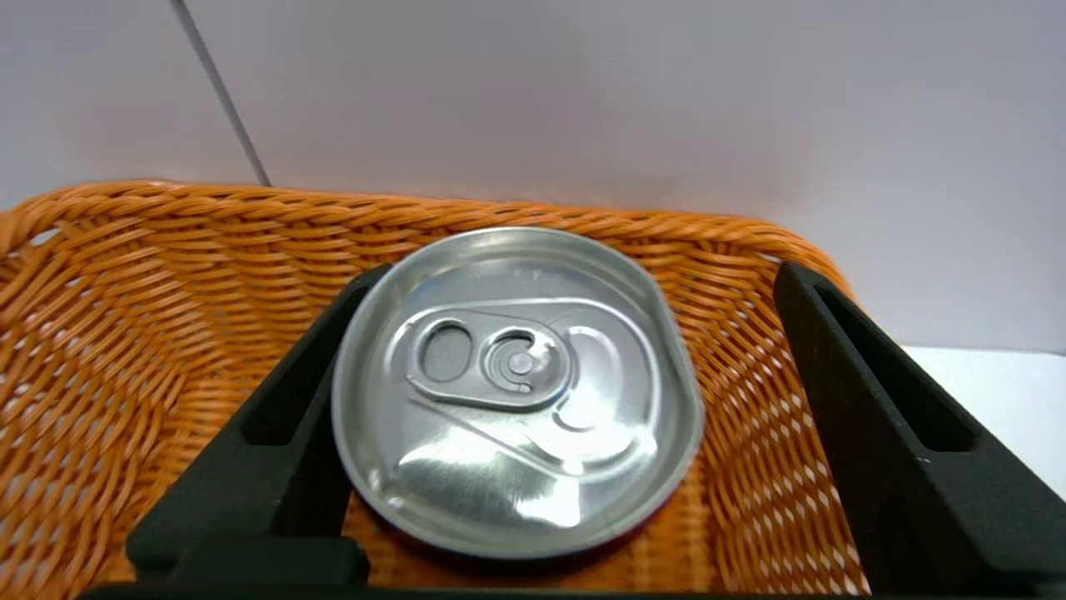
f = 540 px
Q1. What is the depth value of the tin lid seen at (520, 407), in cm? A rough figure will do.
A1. I'd say 8 cm.

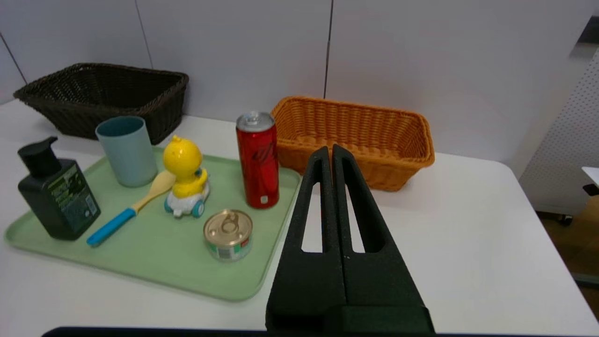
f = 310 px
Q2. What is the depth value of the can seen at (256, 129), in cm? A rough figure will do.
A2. I'd say 39 cm.

